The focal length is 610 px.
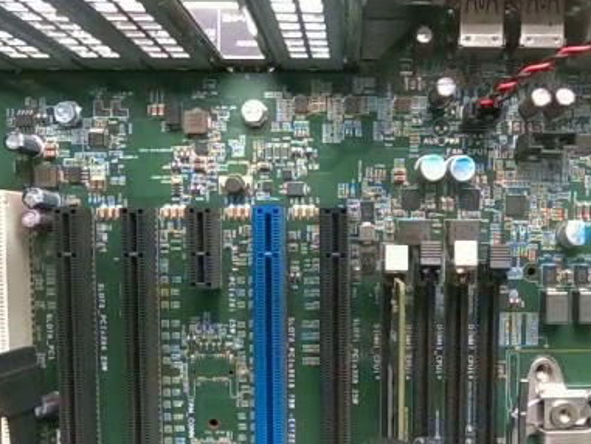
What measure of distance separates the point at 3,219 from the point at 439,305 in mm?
134

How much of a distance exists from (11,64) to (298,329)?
11.9 cm

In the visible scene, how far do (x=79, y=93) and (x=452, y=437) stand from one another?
16.2 centimetres

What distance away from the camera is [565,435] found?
0.598 ft

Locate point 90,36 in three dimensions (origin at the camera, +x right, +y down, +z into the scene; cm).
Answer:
(-5.3, -4.8, 17.1)

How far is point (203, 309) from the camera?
0.200m

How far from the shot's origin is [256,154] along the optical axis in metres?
0.199

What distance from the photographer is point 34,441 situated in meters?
0.193

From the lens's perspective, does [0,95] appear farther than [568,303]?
Yes

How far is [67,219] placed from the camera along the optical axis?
19.8 cm

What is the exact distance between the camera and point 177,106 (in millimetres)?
201

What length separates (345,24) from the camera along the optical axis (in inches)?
6.13

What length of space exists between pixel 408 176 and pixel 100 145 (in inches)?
3.87

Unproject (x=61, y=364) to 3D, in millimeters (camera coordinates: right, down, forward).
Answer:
(-73, 45, 198)

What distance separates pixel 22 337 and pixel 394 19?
151 millimetres

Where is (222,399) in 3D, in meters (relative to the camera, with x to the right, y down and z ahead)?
(-0.024, 0.058, 0.199)

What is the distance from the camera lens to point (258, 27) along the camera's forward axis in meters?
0.159

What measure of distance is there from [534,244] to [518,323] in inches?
1.03

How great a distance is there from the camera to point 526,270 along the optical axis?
18.9 cm
